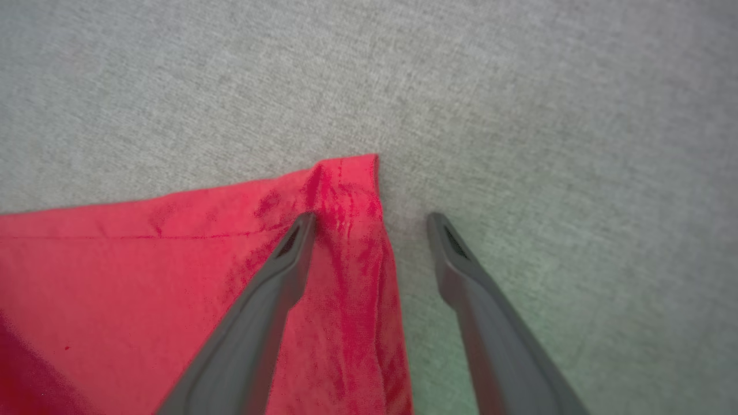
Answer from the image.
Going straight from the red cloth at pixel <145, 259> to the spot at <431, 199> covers 11.3 centimetres.
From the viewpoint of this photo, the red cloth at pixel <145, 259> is 10.9 centimetres away.
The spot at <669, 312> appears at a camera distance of 8.8 centimetres.
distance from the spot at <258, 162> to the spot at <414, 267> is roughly 6.8 centimetres
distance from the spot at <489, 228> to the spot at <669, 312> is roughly 6.7 centimetres
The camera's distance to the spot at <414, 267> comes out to 9.7 centimetres.
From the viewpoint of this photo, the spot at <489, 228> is 9.4 centimetres away.
